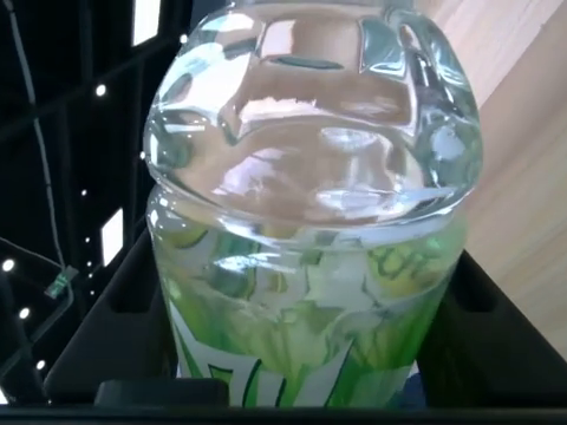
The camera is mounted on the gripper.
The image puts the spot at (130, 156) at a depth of 3.67 m.
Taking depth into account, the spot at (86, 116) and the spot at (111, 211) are 1.12 m apart.
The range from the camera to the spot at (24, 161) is 2.68 m.
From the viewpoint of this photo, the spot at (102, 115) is 3.13 m away.
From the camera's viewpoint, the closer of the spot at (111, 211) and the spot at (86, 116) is the spot at (86, 116).
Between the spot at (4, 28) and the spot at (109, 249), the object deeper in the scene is the spot at (109, 249).
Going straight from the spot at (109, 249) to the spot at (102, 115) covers 1.56 m.
